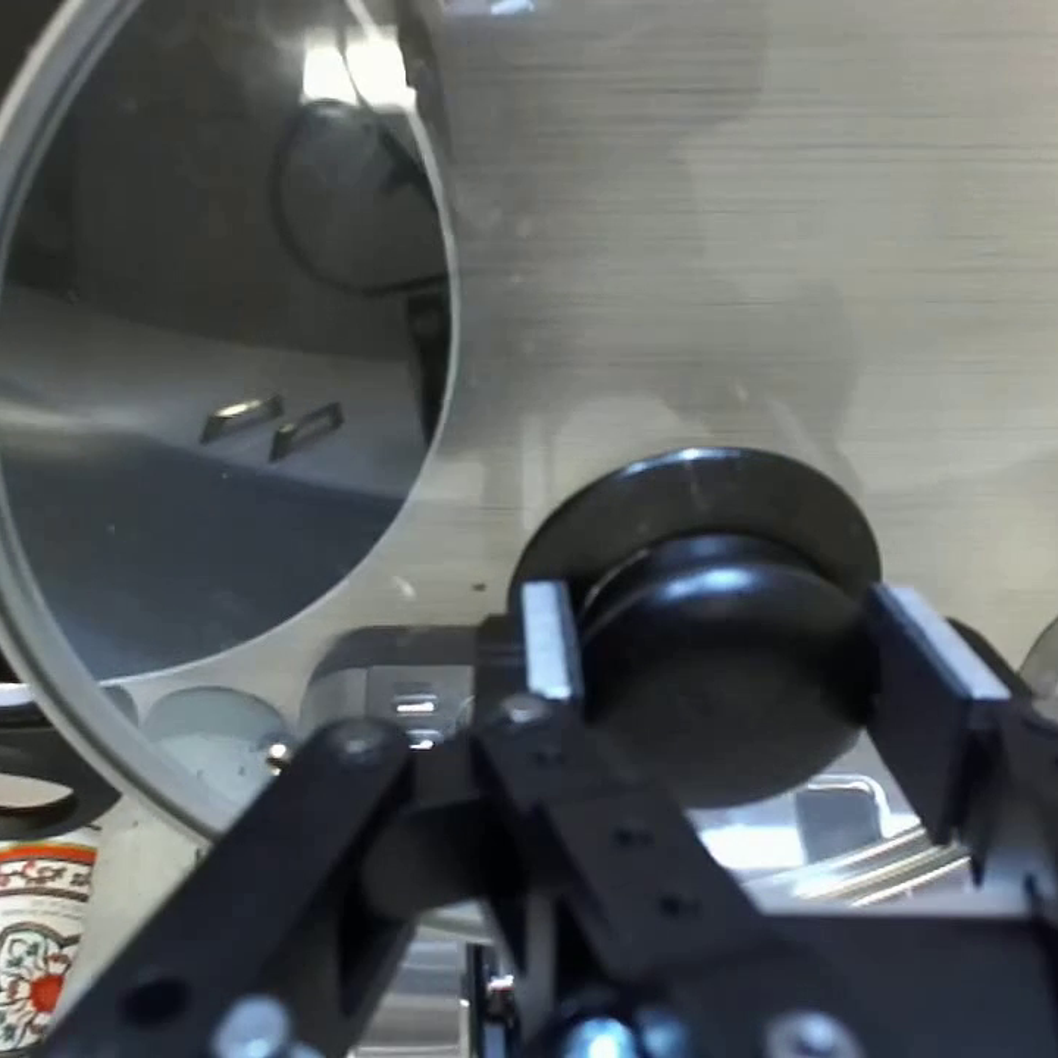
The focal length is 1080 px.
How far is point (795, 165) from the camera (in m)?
0.322
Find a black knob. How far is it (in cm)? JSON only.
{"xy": [726, 659], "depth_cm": 15.4}
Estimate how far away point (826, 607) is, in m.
0.155
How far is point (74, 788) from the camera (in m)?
0.339
